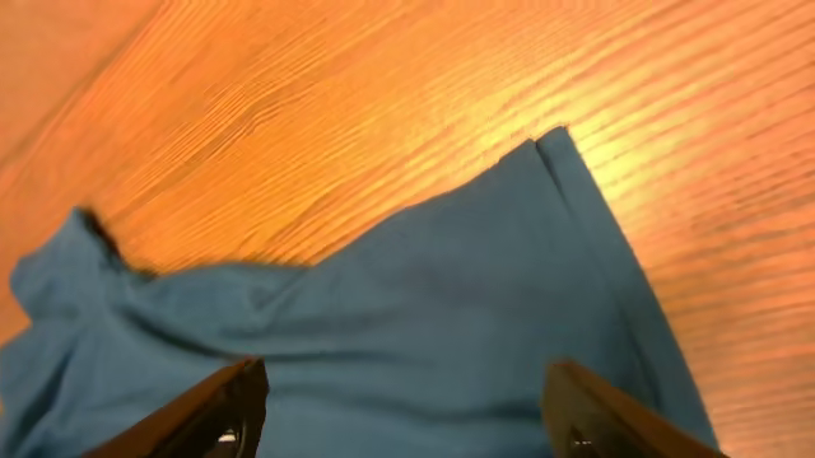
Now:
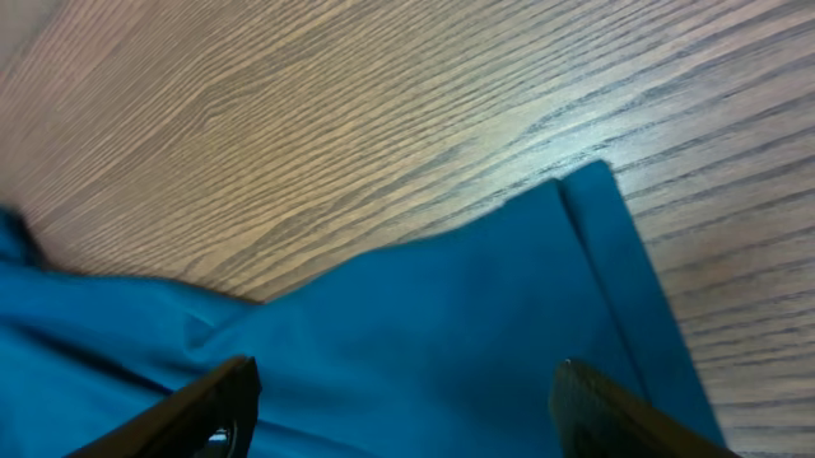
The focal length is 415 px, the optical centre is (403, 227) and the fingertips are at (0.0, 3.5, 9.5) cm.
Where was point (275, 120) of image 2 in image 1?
[313, 120]
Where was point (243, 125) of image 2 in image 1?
[287, 127]
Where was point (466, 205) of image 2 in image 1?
[462, 164]
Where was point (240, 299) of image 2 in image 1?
[289, 264]
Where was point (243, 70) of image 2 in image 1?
[286, 86]
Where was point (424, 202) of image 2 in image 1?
[432, 166]
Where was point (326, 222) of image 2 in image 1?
[358, 191]
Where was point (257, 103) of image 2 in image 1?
[298, 110]
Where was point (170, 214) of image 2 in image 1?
[224, 204]
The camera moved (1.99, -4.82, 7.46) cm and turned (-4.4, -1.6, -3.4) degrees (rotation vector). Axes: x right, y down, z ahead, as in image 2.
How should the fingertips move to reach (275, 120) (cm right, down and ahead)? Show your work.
In image 1: (313, 120)
Lens distortion: small
Corrected for the turn = (313, 120) rotated by (4.4, 1.6, 3.4) degrees = (331, 81)
Parallax in x = 331 - 275 = 56 px
Pixels from centre = 331 - 403 = -72 px
Depth = (focal length × move right - pixels from centre × move ahead) / parallax = (415 × 1.99 - (-72) × 7.46) / 56 = (825.85 - (-537.12)) / 56 = 1362.97 / 56 = 24.3 cm
Right of the camera = (x - centre x) × depth / focal length = (275 - 403) × 24.3 / 415 = -7.5 cm
Down from the camera = (y - centre y) × depth / focal length = (120 - 227) × 24.3 / 415 = -6.3 cm
Offset = (right, down, depth) - fingertips = (-7.5, -6.3, 24.3) - (0.0, 3.5, 9.5) = (-7.5, -9.8, 14.8) cm
Between the fingers? no
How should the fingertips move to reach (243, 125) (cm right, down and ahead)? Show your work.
In image 1: (287, 127)
Lens distortion: small
Corrected for the turn = (287, 127) rotated by (4.4, 1.6, 3.4) degrees = (304, 87)
Parallax in x = 304 - 243 = 61 px
Pixels from centre = 304 - 403 = -99 px
Depth = (focal length × move right - pixels from centre × move ahead) / parallax = (415 × 1.99 - (-99) × 7.46) / 61 = (825.85 - (-738.54)) / 61 = 1564.39 / 61 = 25.6 cm
Right of the camera = (x - centre x) × depth / focal length = (243 - 403) × 25.6 / 415 = -9.9 cm
Down from the camera = (y - centre y) × depth / focal length = (125 - 227) × 25.6 / 415 = -6.3 cm
Offset = (right, down, depth) - fingertips = (-9.9, -6.3, 25.6) - (0.0, 3.5, 9.5) = (-9.9, -9.8, 16.1) cm
Between the fingers? no
